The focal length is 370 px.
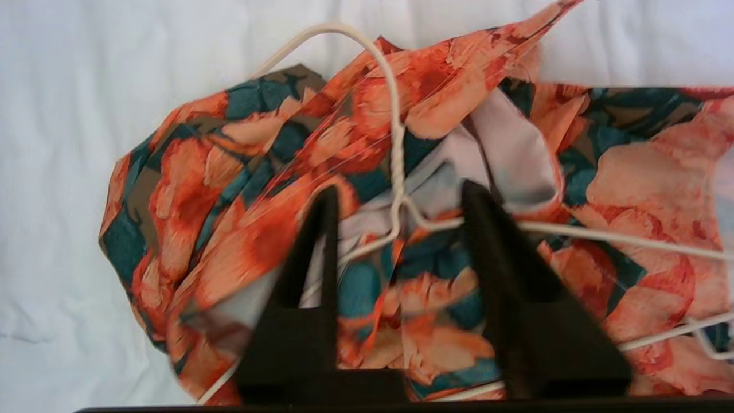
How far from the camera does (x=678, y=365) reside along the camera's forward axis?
19.4 centimetres

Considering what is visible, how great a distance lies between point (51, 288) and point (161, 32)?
21.3cm

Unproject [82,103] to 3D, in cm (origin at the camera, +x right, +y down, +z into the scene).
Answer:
(-21.3, -8.1, 27.4)

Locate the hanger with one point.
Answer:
(395,148)

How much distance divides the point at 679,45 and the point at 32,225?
45.7cm

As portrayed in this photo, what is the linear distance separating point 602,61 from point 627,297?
0.14m

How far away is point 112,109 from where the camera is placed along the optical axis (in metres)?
0.27

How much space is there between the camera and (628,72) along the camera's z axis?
0.714 ft

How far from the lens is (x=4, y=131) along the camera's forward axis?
28.4 cm

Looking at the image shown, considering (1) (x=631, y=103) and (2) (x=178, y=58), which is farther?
(2) (x=178, y=58)

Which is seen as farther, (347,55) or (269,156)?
(347,55)

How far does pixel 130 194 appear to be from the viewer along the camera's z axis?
218 mm

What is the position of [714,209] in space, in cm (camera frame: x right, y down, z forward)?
(17.3, -0.2, 18.6)

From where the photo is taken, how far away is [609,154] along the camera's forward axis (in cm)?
19.1

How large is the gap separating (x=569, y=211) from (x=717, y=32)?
138mm

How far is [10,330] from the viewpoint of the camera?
0.974 feet

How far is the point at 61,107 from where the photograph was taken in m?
0.28
